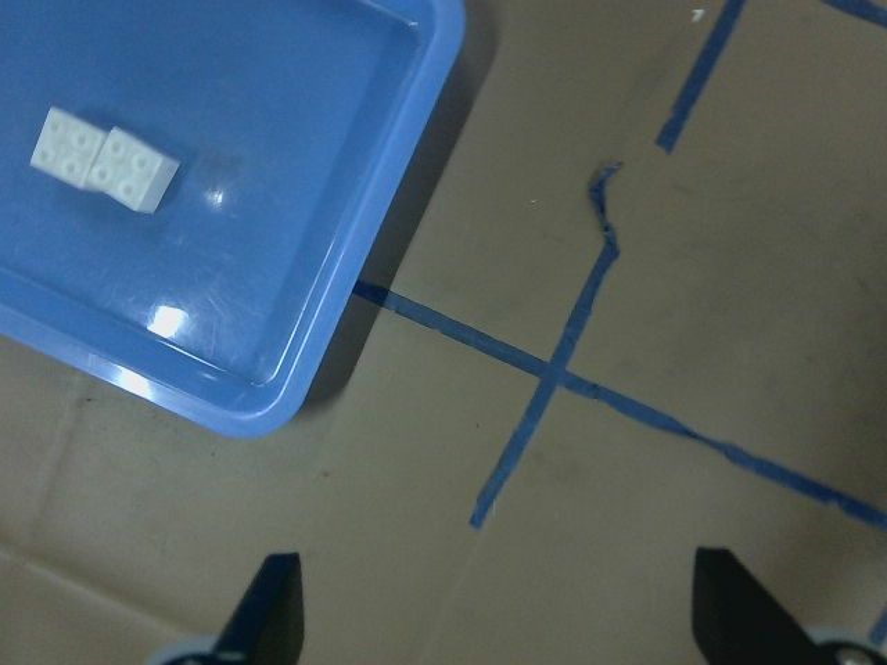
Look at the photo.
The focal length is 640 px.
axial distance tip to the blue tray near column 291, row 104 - 20.6 cm
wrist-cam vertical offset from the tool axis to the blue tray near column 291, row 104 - up: 16.5 cm
